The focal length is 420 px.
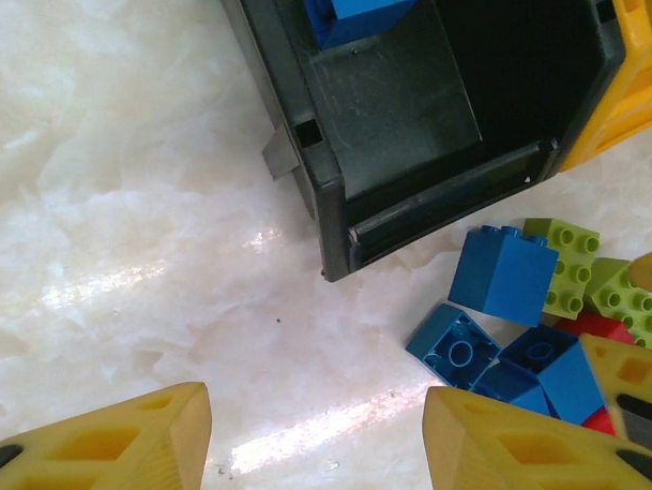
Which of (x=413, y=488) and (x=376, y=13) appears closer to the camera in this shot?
(x=376, y=13)

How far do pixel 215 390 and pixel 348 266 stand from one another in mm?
92

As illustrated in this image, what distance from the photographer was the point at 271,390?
20.6 cm

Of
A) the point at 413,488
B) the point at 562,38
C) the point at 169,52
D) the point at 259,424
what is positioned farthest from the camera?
the point at 413,488

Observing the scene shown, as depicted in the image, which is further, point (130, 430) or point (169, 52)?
point (169, 52)

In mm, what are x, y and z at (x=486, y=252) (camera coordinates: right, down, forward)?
(78, 4, 206)

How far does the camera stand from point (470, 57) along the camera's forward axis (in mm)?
205

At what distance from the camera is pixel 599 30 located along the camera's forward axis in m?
0.145

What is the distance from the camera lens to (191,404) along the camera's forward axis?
8.0cm

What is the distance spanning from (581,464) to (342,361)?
15.8 cm

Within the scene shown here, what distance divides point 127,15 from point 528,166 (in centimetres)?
18.7

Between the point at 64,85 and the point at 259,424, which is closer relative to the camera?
the point at 64,85

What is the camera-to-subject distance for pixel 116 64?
18.0cm

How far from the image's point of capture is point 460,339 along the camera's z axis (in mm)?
208

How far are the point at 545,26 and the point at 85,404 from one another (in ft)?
0.815

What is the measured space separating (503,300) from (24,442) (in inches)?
7.40

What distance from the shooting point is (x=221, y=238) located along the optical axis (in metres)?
0.196

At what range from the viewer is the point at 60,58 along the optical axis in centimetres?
17.5

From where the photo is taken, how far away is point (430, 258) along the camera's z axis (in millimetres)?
223

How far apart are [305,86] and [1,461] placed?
0.108 m

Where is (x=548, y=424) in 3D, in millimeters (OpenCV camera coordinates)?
(38, 31, 72)

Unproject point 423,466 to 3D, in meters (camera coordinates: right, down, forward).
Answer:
(0.054, 0.122, 0.230)

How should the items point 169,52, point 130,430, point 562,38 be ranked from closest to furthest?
point 130,430 → point 562,38 → point 169,52
